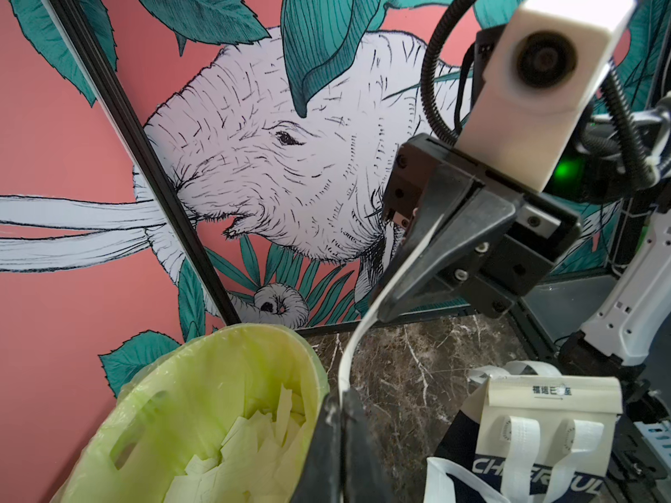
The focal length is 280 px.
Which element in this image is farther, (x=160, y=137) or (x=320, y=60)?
(x=160, y=137)

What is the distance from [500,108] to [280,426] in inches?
18.16

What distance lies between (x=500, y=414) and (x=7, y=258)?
0.649 m

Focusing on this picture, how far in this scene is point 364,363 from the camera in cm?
67.0

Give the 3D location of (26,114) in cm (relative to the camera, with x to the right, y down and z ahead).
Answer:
(-48.7, -20.3, 44.1)

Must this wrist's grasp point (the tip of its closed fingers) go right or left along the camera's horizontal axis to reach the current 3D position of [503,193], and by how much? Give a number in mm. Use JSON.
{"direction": "right", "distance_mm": 83}

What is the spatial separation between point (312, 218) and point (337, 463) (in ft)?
2.060

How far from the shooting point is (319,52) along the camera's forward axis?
50.5 cm

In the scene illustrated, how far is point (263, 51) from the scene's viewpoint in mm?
512

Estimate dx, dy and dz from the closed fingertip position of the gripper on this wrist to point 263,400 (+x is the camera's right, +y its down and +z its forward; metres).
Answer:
(-0.117, 0.178, 0.371)

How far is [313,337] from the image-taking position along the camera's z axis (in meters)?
0.772

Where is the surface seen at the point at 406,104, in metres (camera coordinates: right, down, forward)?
(0.137, -0.267, 0.538)

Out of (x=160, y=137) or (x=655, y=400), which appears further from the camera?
(x=160, y=137)

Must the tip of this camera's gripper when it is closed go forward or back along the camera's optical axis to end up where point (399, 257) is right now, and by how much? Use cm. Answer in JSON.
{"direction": "forward", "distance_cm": 2.9}

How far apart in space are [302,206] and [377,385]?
410 millimetres

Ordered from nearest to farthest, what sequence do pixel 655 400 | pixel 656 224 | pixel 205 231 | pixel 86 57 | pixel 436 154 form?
pixel 436 154 < pixel 656 224 < pixel 655 400 < pixel 86 57 < pixel 205 231

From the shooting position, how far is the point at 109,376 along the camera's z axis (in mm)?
501

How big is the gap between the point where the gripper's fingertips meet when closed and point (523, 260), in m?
0.127

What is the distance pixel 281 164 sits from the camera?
621mm

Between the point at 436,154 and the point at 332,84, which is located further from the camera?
the point at 332,84

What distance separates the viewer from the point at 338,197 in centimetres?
64.7

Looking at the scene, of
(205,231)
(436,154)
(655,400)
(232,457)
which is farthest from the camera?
(205,231)

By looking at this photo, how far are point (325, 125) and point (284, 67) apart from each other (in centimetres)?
12.1

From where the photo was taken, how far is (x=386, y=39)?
487mm

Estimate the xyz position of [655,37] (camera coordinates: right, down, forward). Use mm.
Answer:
(551, -344, 474)

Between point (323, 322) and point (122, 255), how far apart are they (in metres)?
0.523

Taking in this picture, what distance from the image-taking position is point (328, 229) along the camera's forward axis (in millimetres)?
693
